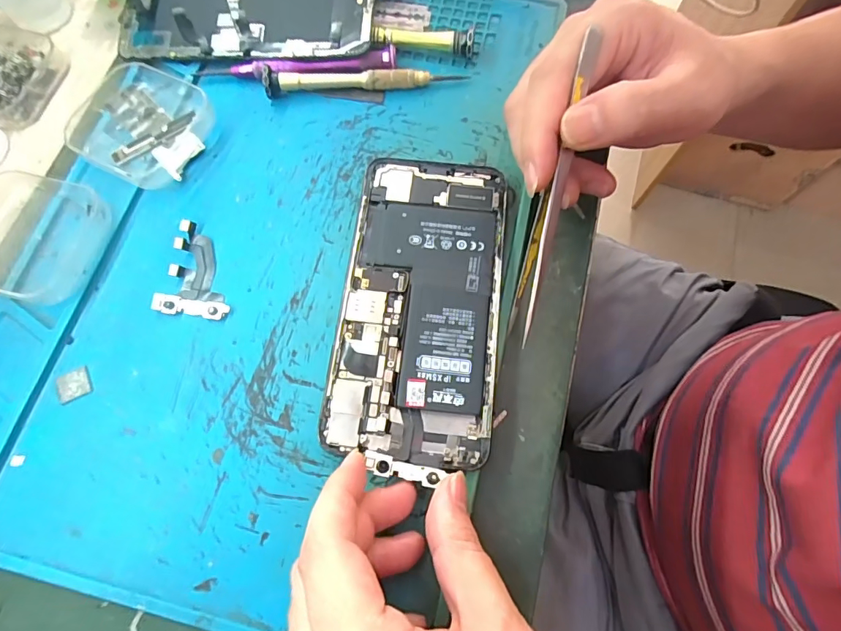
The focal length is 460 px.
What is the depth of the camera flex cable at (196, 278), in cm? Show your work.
Edges: (191, 220), (191, 316)
Physical size across the view ≈ 4.8 cm
Apparent size = 316 − 220 = 96 px
Distance from the camera = focal length × physical size / apparent size = 460 × 4.8 / 96 = 23.0 cm
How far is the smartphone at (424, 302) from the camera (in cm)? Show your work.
Edges: (434, 162), (404, 480)
Physical size across the view ≈ 15.6 cm
Apparent size = √((434 − 404)² + (480 − 162)²) = 319 px
Distance from the camera = focal length × physical size / apparent size = 460 × 15.6 / 319 = 22.5 cm
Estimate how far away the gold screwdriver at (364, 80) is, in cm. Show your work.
Edges: (261, 73), (467, 78)
Physical size across the view ≈ 11.9 cm
Apparent size = √((467 − 261)² + (78 − 73)²) = 206 px
Distance from the camera = focal length × physical size / apparent size = 460 × 11.9 / 206 = 26.6 cm
